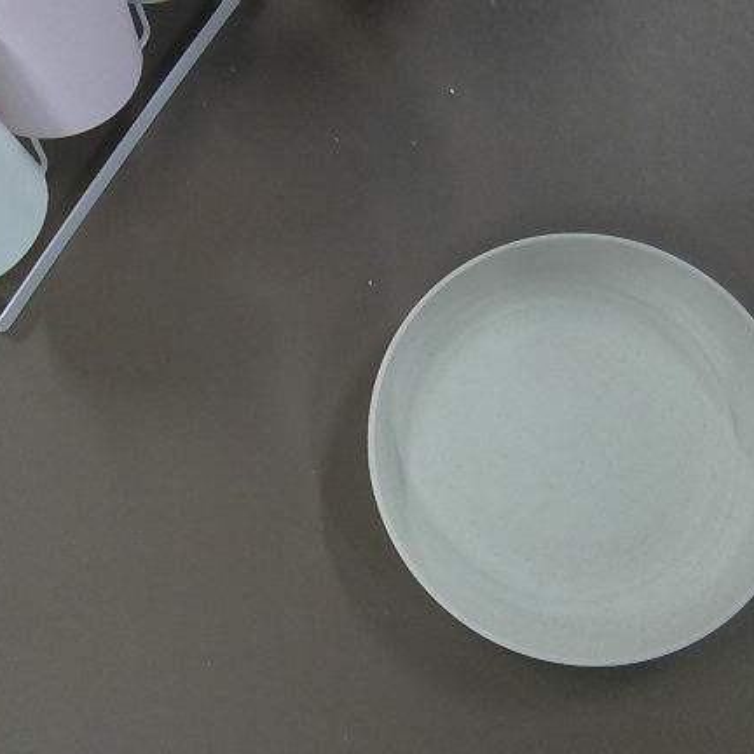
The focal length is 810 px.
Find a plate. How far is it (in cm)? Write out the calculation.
Position in the image: (589, 445)
Endpoints: (586, 234), (586, 665)
Apparent size = 665 − 234 = 431 px
Real size ≈ 20.0 cm
Depth = focal length × real size ÷ apparent size = 810 × 20.0 ÷ 431 = 37.6 cm
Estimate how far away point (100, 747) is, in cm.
38.3
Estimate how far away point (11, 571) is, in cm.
39.5
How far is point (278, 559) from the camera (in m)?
0.39
